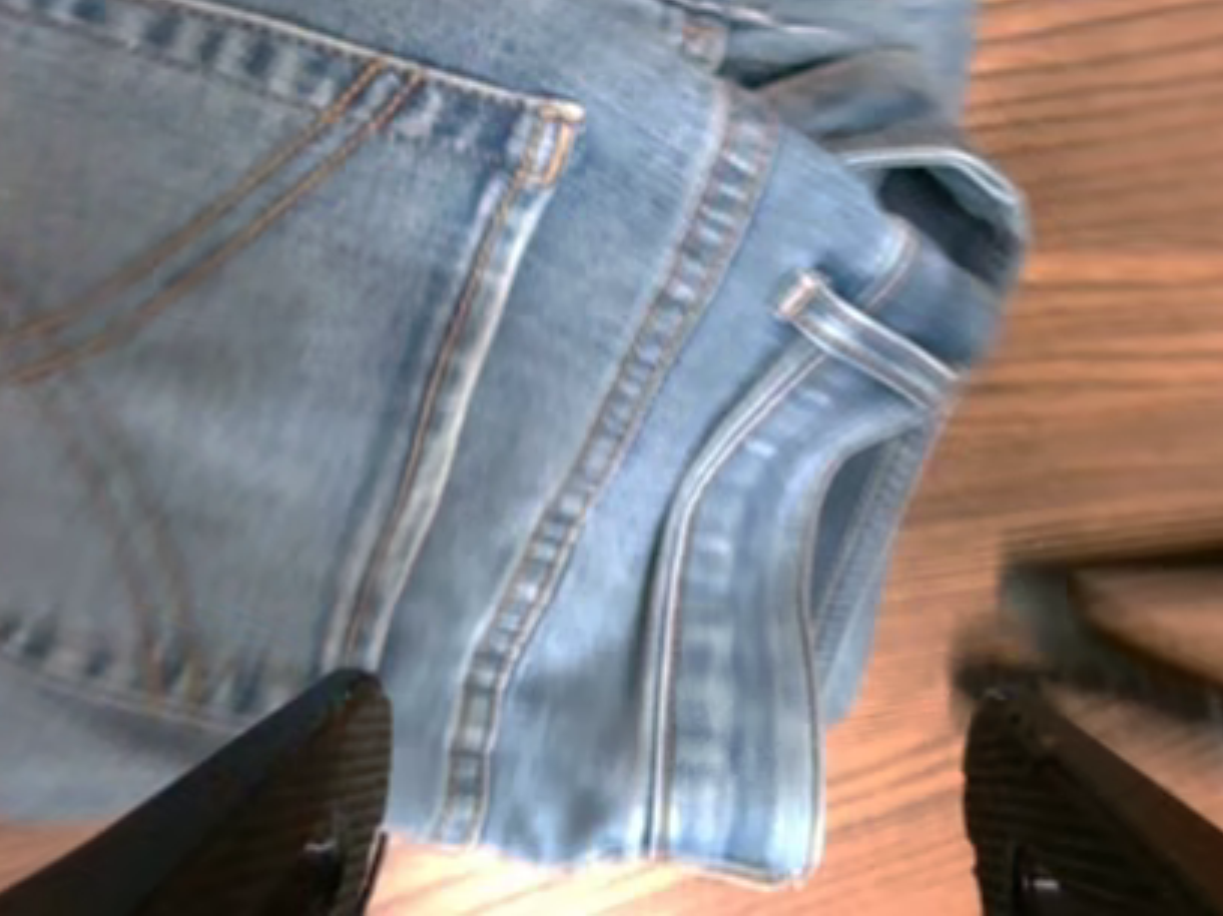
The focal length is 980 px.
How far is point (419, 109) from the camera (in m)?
0.218
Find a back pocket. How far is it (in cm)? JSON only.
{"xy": [256, 193], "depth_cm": 22.0}
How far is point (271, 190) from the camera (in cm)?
22.0
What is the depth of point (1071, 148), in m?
0.274
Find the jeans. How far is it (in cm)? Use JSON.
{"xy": [491, 226], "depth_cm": 22.7}
